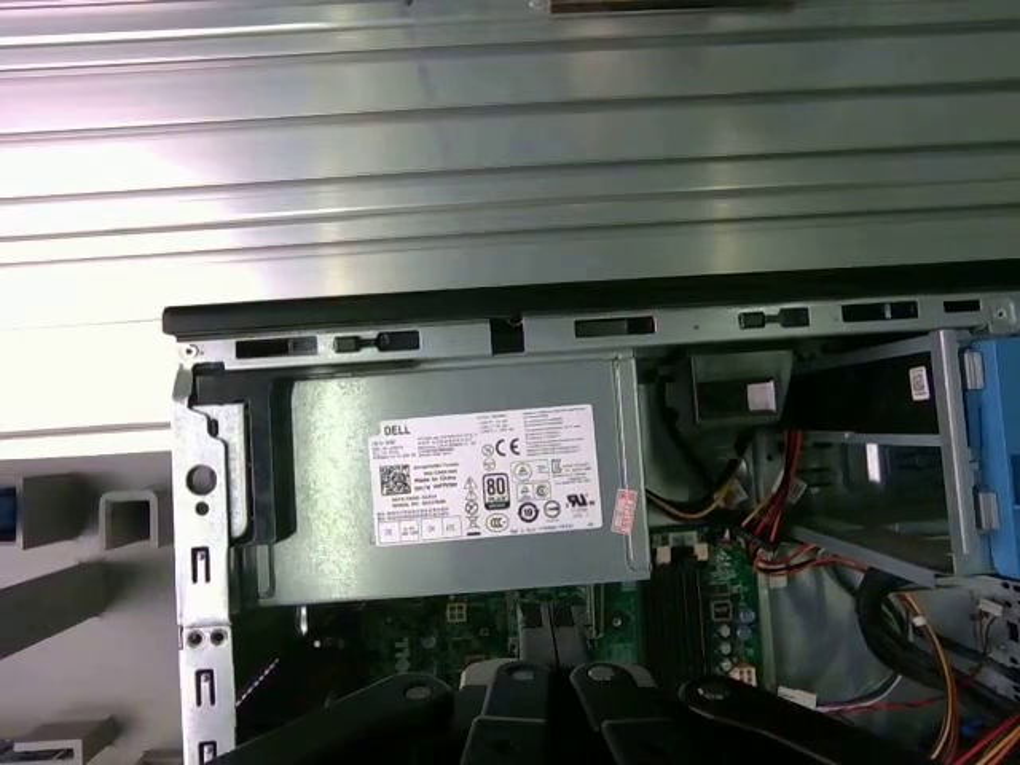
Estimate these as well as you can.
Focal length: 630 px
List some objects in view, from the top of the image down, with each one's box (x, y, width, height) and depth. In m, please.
- silver power supply unit: [258, 355, 392, 249]; 0.215 m
- green circuit board: [360, 583, 281, 104]; 0.347 m

